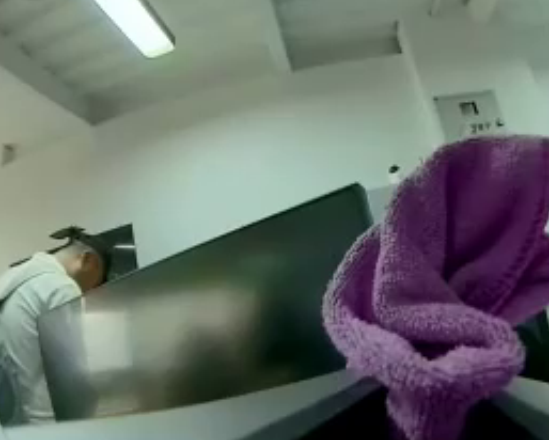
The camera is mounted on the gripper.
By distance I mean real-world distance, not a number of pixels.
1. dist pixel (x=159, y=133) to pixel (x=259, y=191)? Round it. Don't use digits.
three feet
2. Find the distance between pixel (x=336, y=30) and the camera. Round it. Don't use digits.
seven feet
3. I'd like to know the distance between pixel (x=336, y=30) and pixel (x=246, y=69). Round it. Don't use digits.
two feet
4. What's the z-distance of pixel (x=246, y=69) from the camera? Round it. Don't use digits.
eight feet
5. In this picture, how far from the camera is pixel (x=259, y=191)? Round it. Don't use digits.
seven feet
